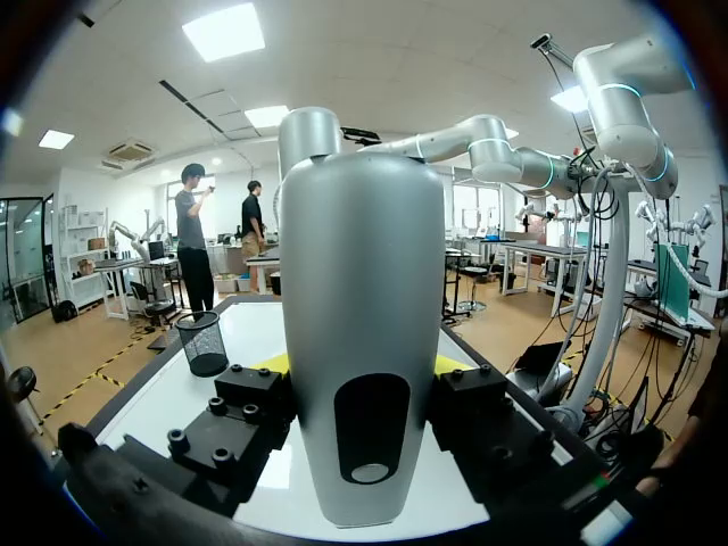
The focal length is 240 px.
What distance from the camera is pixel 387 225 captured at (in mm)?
66

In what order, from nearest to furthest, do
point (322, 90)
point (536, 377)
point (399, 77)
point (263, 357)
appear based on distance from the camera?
point (263, 357) → point (536, 377) → point (399, 77) → point (322, 90)

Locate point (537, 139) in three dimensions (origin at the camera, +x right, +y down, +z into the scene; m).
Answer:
(3.119, -2.291, 3.027)

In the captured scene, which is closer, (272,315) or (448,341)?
(448,341)

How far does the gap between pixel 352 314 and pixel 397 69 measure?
2701 millimetres

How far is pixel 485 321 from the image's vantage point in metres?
2.295

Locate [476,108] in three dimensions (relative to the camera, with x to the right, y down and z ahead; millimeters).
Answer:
(1526, -2154, 2495)

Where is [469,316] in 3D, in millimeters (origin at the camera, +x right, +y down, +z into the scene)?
(1167, 556, 2451)

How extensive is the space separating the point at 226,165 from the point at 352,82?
11.864 feet

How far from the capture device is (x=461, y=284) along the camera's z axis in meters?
3.682

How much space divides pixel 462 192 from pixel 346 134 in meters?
4.328

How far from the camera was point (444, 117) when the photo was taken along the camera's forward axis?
293.0cm

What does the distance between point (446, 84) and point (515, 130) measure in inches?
71.67

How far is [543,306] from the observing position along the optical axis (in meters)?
2.473

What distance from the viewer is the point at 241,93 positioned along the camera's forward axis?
1.956 meters

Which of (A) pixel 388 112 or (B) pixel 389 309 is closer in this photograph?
(B) pixel 389 309

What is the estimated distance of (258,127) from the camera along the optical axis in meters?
3.010

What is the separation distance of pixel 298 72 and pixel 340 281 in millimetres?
2690

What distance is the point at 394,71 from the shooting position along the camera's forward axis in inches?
72.95

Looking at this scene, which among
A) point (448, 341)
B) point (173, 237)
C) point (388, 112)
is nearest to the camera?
point (448, 341)

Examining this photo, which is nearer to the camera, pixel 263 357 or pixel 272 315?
pixel 263 357

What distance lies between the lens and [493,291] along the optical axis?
330.7cm

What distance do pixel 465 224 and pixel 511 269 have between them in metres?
1.694
